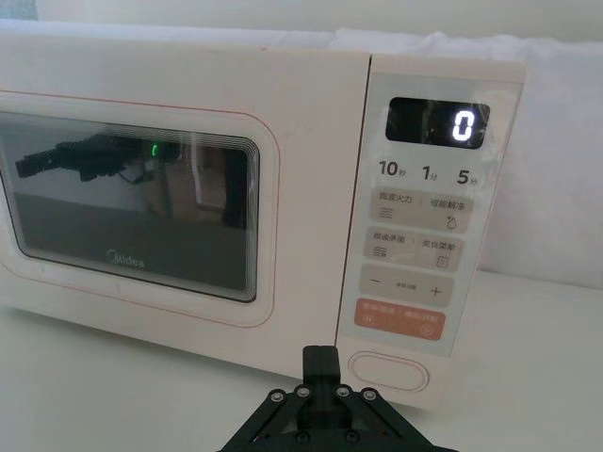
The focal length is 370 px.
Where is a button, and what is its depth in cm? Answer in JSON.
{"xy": [388, 372], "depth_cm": 26.7}
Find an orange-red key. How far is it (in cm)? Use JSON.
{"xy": [400, 319], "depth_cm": 25.0}
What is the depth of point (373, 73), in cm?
20.3
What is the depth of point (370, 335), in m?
0.260
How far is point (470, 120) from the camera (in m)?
0.199
